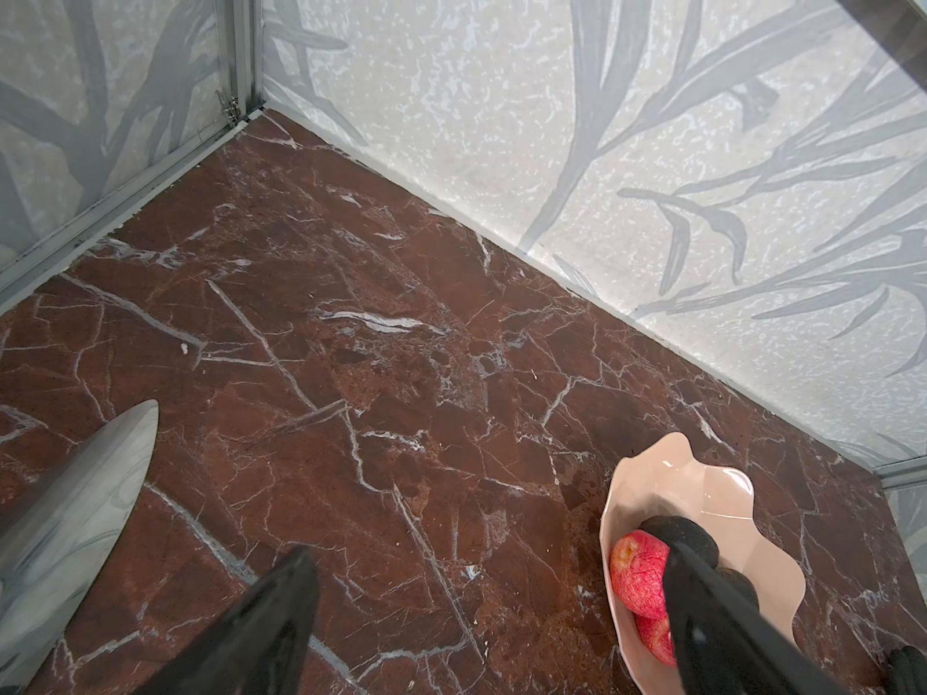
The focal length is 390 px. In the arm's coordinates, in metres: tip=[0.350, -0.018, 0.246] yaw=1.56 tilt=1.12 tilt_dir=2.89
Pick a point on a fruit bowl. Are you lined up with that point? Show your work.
Fruit bowl: pixel (659, 481)
Spot straight below the gripper: (331, 611)
Error right in the picture ≈ 0.308 m
Error up in the picture ≈ 0.110 m
Picture right, in the arm's axes = (cos(yaw), sin(yaw)) = (cos(1.56), sin(1.56)) = (0.011, 1.000)
Picture up, in the arm's axes = (-sin(yaw), cos(yaw)) = (-1.000, 0.011)
Move = error right × picture right + error up × picture up = 0.308 × (0.011, 1.000) + 0.110 × (-1.000, 0.011) = (-0.107, 0.309) m
Goal = tip + move = (0.350, -0.018) + (-0.107, 0.309) = (0.243, 0.291) m
Length of the move = √((-0.107)² + 0.309²) = 0.327 m
Lined up (within 0.02 m)? 0.327 ≥ 0.02, so no
